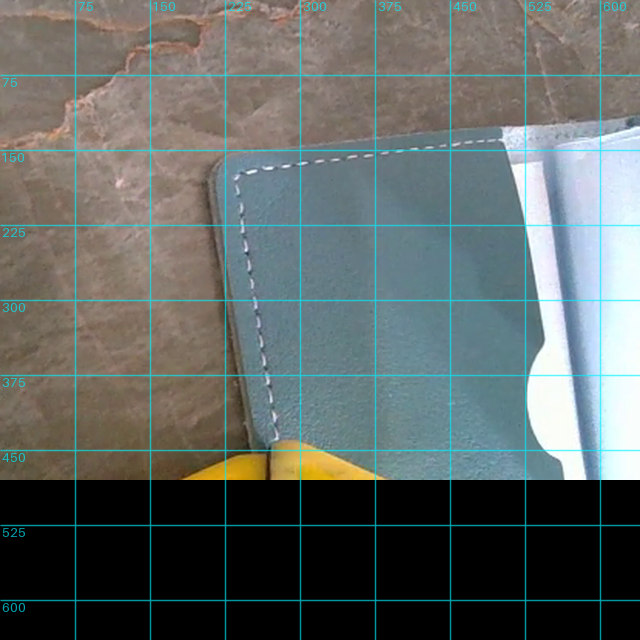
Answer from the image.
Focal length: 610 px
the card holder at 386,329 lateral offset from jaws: Right by 0.018 m
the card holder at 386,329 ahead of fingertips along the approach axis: 0.018 m
